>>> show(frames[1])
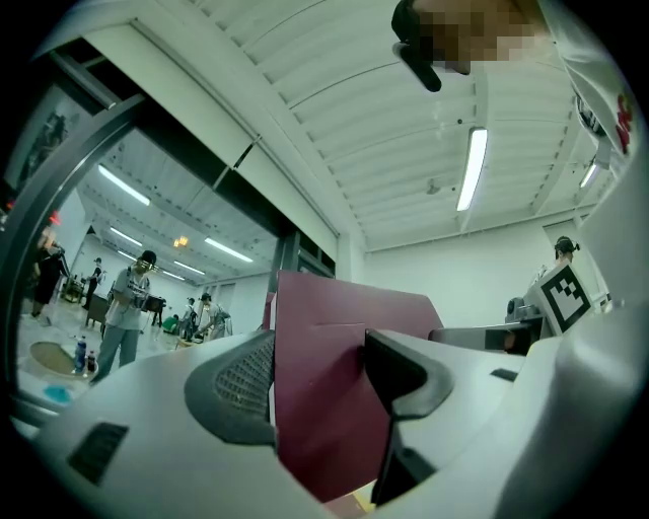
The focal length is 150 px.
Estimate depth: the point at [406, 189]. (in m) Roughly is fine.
I'd say 2.0 m.
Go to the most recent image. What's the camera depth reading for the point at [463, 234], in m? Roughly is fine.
Its depth is about 2.4 m.
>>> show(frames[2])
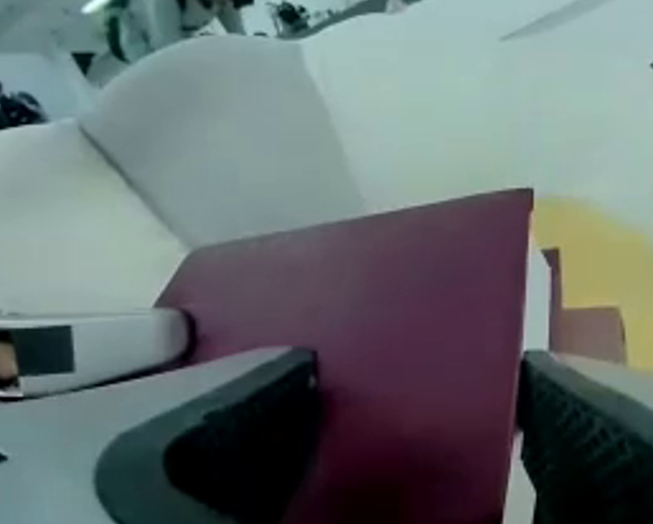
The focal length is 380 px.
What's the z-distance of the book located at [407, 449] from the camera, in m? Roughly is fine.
I'd say 0.1 m.
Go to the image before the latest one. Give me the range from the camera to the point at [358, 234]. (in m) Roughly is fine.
It's about 2.8 m away.
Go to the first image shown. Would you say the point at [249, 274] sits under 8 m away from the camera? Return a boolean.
True
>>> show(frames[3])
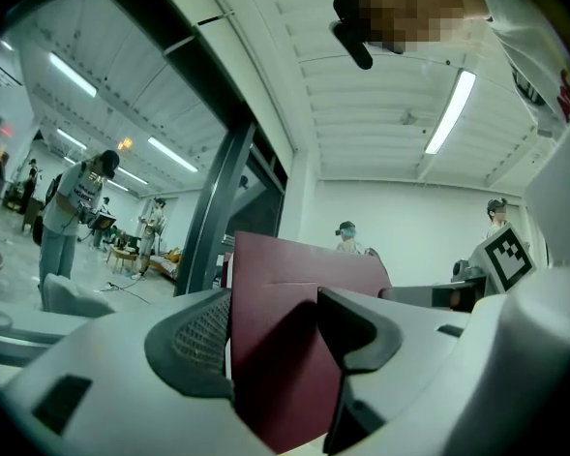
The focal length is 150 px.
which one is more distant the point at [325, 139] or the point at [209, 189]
The farther one is the point at [325, 139].
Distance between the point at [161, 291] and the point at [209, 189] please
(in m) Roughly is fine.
Best guess: 2.7 m.
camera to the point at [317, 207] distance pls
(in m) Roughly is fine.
Roughly 2.8 m from the viewpoint.
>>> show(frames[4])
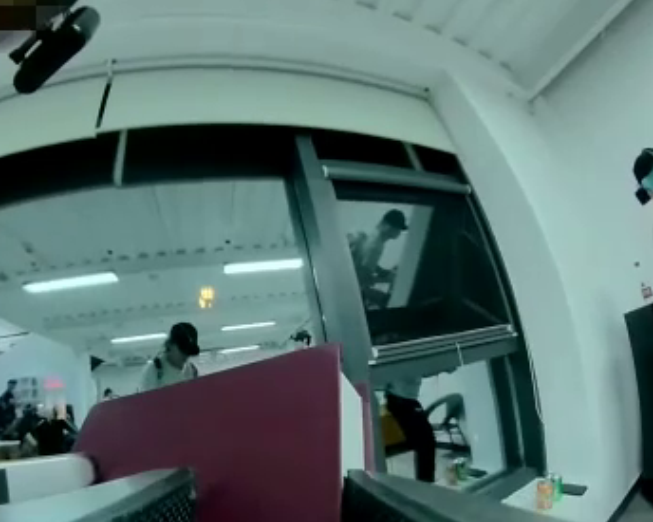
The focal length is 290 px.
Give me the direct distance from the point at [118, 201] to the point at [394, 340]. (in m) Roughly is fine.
That's roughly 2.7 m.
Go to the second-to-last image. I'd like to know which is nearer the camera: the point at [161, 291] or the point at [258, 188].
Going with the point at [258, 188].
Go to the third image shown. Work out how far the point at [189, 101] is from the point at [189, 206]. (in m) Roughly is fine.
Looks like 3.5 m.
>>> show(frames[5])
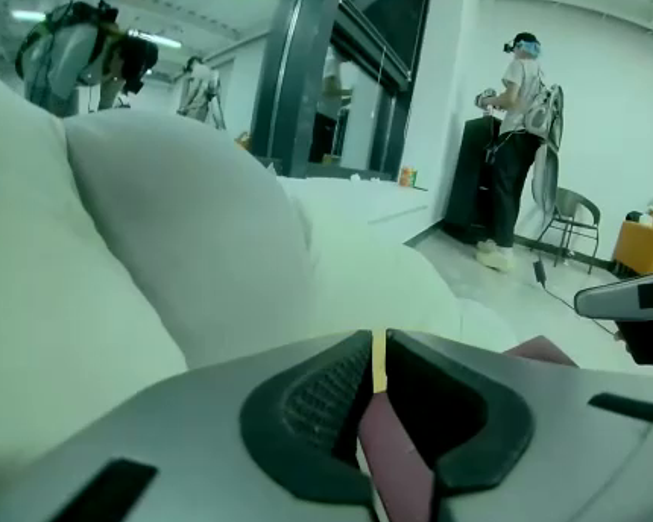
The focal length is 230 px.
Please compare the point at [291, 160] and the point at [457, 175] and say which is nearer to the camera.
Should be the point at [291, 160].
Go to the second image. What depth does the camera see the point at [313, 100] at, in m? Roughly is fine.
The depth is 0.4 m.
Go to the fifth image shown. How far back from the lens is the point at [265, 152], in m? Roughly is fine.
0.8 m from the camera.
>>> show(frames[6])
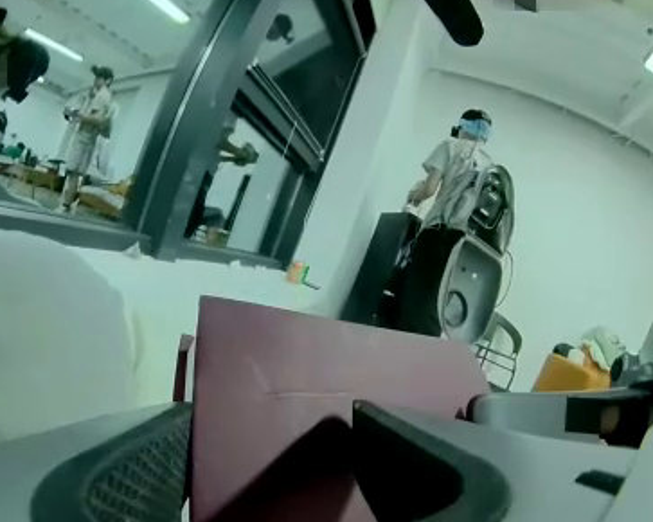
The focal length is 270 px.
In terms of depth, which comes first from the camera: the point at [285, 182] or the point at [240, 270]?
The point at [240, 270] is in front.
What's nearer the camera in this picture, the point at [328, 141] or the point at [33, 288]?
The point at [33, 288] is nearer the lens.
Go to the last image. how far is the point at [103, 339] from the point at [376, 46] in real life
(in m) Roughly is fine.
Roughly 2.1 m in a straight line.
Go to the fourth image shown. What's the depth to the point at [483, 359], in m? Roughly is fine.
About 1.2 m.
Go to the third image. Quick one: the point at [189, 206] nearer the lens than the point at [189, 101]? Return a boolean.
False
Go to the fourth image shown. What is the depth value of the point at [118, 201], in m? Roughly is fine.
I'd estimate 2.3 m.
